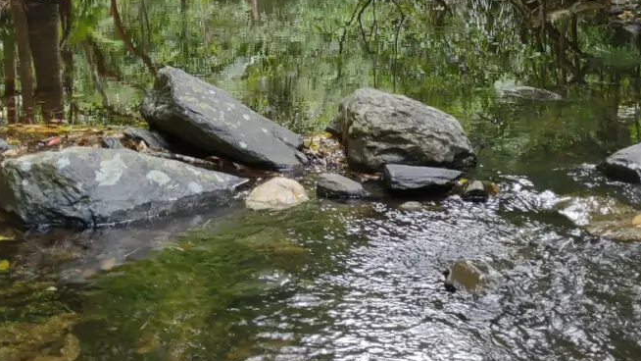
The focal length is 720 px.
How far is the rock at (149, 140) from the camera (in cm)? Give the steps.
Edge pixels: (125, 128), (169, 149)
True size ≈ 37.9 cm
Apparent size = sqrt((169 - 125)^2 + (149 - 128)^2) = 49 px
Depth = focal length * true size / apparent size = 720 * 37.9 / 49 = 556.9 cm
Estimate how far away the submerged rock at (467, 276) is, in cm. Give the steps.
Edge pixels: (442, 273), (498, 275)
True size ≈ 27.7 cm
Apparent size = sqrt((498 - 442)^2 + (275 - 273)^2) = 56 px
Depth = focal length * true size / apparent size = 720 * 27.7 / 56 = 356.1 cm
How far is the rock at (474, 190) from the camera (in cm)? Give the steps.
Edge pixels: (458, 190), (491, 190)
True size ≈ 22.5 cm
Apparent size = 491 - 458 = 33 px
Depth = focal length * true size / apparent size = 720 * 22.5 / 33 = 490.9 cm
